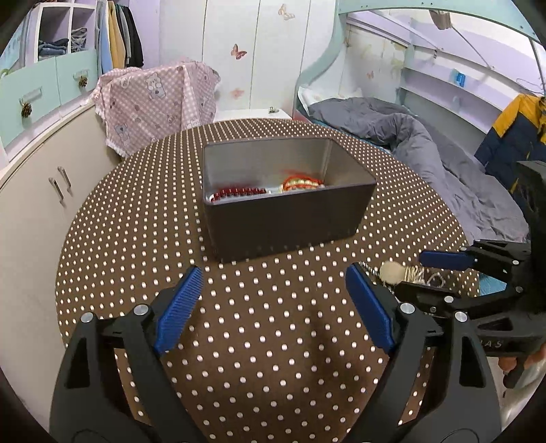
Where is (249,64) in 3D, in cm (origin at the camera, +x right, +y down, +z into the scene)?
(-18.8, -111.5, 131.8)

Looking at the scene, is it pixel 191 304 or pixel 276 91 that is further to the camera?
pixel 276 91

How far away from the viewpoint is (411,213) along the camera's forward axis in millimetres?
240

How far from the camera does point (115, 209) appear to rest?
207 mm

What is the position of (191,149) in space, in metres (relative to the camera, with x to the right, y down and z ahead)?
(-0.136, -0.103, 0.320)

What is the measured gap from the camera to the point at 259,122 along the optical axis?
420 mm

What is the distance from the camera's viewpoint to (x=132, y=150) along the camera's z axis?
0.85 metres

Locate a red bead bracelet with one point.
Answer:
[239, 193]

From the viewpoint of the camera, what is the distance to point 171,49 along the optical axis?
105.6 cm

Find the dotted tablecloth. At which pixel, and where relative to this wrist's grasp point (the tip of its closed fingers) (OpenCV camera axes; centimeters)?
[273, 341], offset (0.0, 5.5, -0.5)

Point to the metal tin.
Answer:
(288, 211)

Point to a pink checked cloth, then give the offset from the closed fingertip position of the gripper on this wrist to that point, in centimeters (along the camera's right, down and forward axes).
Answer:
(157,102), offset (-52.6, -52.6, 62.5)

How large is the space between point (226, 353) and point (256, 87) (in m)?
1.72

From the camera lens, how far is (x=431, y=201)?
268 mm

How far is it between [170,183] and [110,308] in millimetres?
171

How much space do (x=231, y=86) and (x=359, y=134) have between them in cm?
101.7

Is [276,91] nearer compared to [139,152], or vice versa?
[139,152]

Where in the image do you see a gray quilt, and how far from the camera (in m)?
(410, 136), 0.874 m

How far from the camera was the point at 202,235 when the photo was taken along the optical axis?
191 millimetres

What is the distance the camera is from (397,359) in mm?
44

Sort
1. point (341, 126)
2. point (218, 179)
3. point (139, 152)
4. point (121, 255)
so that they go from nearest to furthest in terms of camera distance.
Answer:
1. point (121, 255)
2. point (218, 179)
3. point (139, 152)
4. point (341, 126)

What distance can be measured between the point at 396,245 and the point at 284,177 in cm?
14.9
